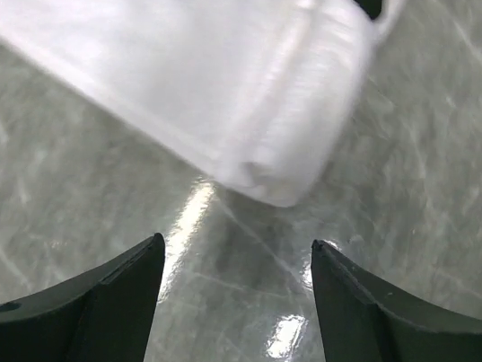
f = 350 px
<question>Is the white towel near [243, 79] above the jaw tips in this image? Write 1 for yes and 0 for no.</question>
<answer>1</answer>
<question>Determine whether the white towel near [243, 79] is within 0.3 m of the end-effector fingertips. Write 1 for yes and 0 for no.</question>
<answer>1</answer>
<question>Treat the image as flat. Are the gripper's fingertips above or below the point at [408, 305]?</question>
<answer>above</answer>
